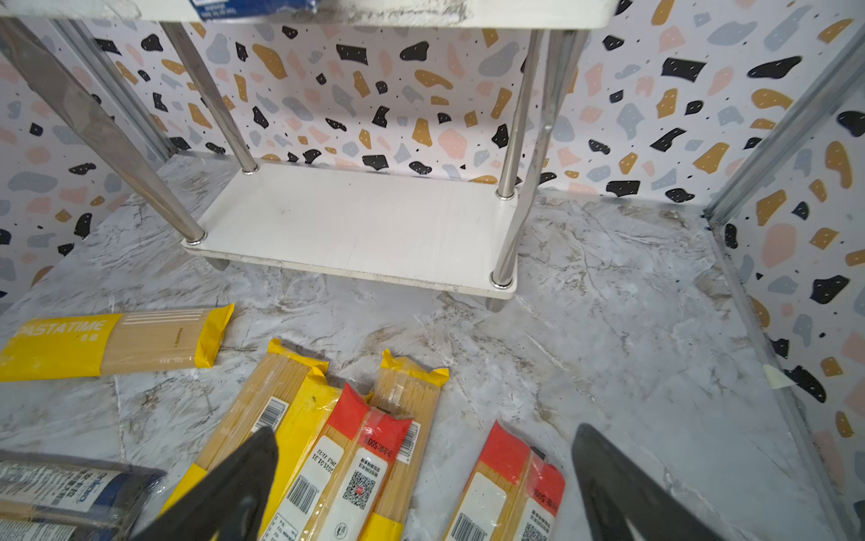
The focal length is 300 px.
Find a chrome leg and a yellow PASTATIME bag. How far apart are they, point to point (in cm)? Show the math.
Chrome leg: pixel (178, 38), depth: about 39.8 cm
Yellow PASTATIME bag: pixel (106, 344), depth: about 41.2 cm
Offset in the image plane: about 39.5 cm
Depth offset = 41.2 - 39.8 = 1.4 cm
Straight-line distance = sqrt(offset in the image plane^2 + depth offset^2) = sqrt(39.5^2 + 1.4^2) = 39.5 cm
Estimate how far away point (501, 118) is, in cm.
53.8
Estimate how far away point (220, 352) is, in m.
0.427
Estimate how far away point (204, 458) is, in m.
0.330
